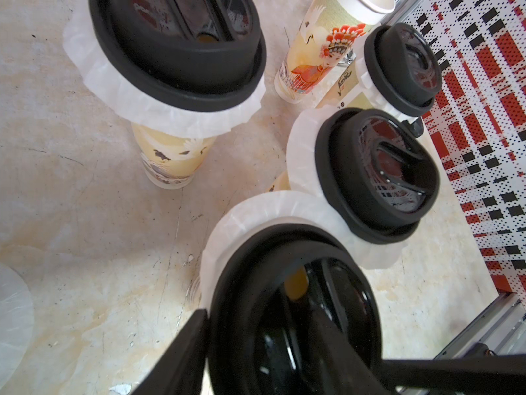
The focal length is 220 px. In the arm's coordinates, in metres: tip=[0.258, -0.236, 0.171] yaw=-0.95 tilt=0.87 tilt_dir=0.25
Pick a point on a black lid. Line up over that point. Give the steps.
Black lid: pixel (293, 308)
Where the gripper would land: (257, 320)
Error right in the image ≈ 0.009 m
Error up in the image ≈ 0.006 m
Image right, in the arm's axes = (cos(yaw), sin(yaw)) = (cos(-0.95), sin(-0.95)) = (0.582, -0.813)
Image up, in the arm's axes = (-sin(yaw), cos(yaw)) = (0.813, 0.582)
Move = error right · image right + error up · image up = 0.009 · (0.582, -0.813) + 0.006 · (0.813, 0.582) = (0.010, -0.004) m
Goal = tip + move = (0.258, -0.236) + (0.010, -0.004) = (0.268, -0.240) m
Distance to move = √(0.010² + (-0.004)²) = 0.011 m
Lined up before the move (within 0.02 m)? 0.011 < 0.02, so yes
